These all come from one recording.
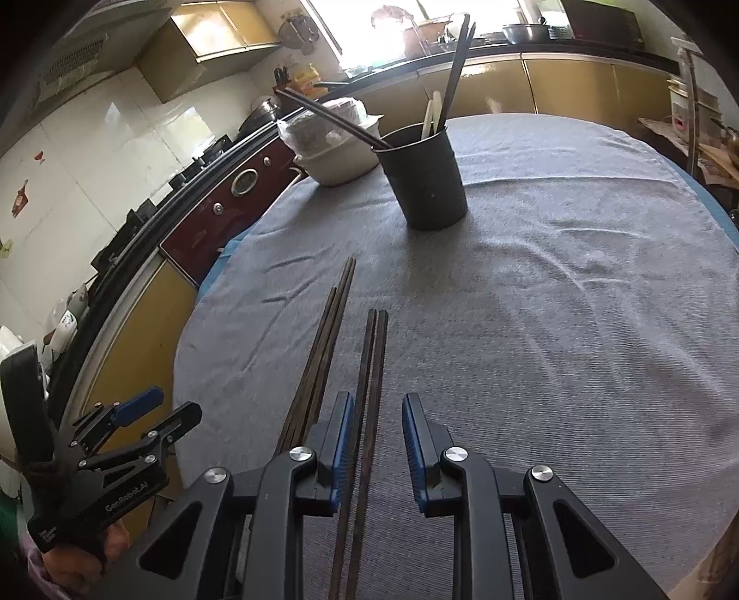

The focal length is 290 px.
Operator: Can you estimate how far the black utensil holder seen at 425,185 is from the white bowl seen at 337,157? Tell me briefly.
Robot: About 26.7 cm apart.
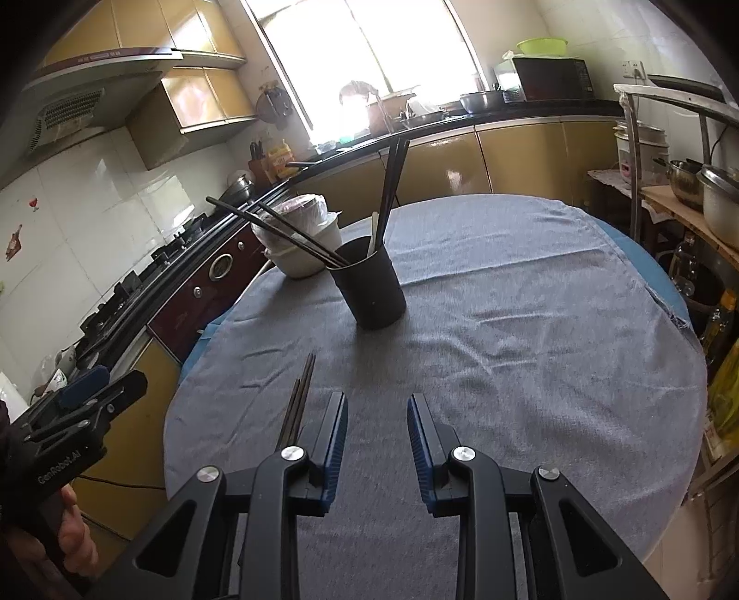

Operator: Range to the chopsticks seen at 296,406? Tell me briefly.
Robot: Roughly 32.7 cm from the viewpoint.
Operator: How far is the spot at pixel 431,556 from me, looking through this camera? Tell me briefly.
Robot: Roughly 15.8 cm.
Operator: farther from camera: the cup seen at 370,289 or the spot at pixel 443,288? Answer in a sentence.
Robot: The spot at pixel 443,288 is further.
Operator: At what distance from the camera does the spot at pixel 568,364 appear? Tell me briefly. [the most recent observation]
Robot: 23.0 cm.
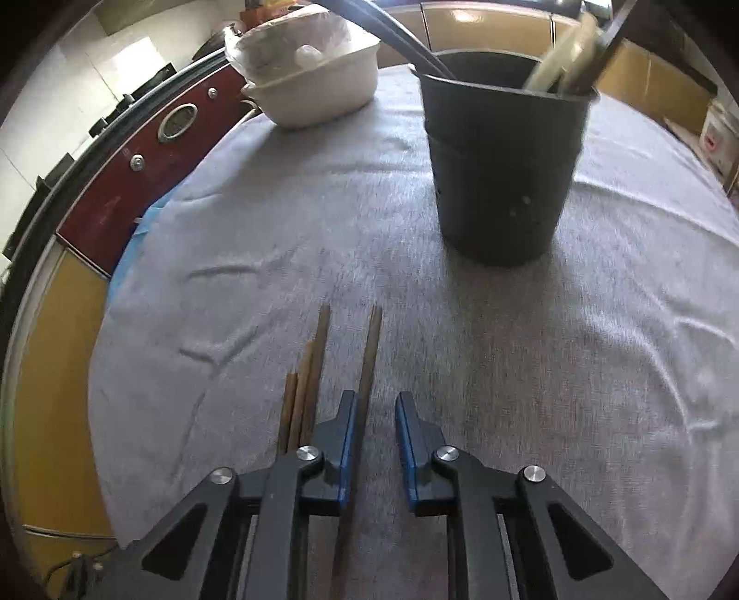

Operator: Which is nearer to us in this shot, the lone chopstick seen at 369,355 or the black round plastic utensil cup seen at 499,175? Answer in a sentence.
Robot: The black round plastic utensil cup is closer.
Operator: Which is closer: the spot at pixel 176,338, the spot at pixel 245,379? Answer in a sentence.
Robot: It's the spot at pixel 245,379.
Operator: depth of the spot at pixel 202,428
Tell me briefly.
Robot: Around 15.0 cm.
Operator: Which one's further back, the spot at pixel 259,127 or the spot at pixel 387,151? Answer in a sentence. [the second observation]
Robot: The spot at pixel 259,127 is farther.
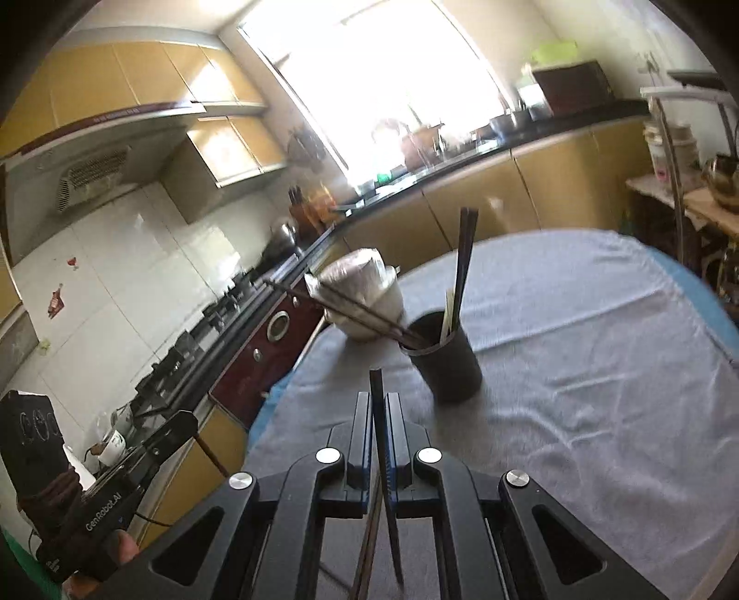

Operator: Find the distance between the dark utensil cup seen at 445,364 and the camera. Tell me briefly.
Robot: Close to 32.4 cm.
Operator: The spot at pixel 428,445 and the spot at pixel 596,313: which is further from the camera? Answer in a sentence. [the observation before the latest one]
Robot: I think the spot at pixel 596,313.
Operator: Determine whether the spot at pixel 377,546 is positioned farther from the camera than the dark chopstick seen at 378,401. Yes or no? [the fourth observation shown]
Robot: yes
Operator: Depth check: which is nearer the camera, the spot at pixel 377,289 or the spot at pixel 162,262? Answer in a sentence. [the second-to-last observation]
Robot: That would be the spot at pixel 377,289.
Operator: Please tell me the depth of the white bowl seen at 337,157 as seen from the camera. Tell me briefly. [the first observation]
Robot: 43.3 cm.
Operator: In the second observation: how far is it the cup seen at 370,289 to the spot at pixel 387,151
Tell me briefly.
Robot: About 98.3 cm apart.
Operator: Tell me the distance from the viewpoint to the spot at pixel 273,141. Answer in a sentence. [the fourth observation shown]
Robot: It's 146.9 cm away.
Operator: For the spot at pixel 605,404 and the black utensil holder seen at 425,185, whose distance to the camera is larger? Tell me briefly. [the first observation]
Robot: The black utensil holder seen at 425,185, I'd say.
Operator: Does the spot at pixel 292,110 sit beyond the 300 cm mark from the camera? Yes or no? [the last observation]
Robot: no
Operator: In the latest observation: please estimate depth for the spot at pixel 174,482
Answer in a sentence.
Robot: I'd estimate 38.5 cm.
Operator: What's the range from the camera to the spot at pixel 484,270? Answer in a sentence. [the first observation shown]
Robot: That's 23.1 cm.
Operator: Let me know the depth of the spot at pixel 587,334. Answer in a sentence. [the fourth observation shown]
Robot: That's 30.5 cm.
